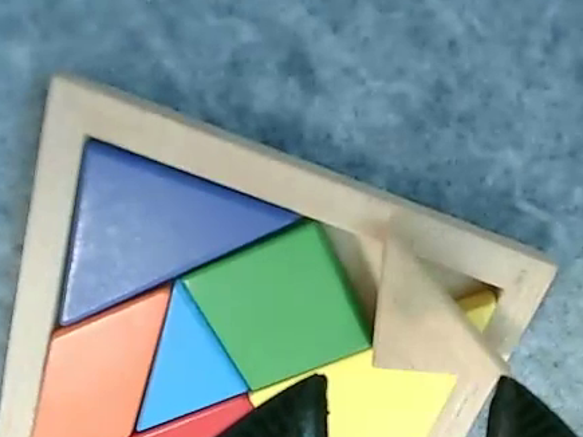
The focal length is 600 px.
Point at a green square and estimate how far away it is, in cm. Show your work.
Position in the image: (278, 302)
Edges: (219, 337), (345, 280)
Size in the image = √((345 − 219)² + (337 − 280)²) = 138 px
Physical size ≈ 3.5 cm
Depth = focal length × physical size ÷ size in the image = 600 × 3.5 ÷ 138 = 15.2 cm
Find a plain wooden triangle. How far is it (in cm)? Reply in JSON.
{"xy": [424, 335], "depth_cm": 14.6}
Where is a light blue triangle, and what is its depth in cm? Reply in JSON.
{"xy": [195, 376], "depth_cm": 15.5}
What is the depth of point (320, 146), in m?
0.140
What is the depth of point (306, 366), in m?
0.154
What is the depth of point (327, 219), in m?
0.139
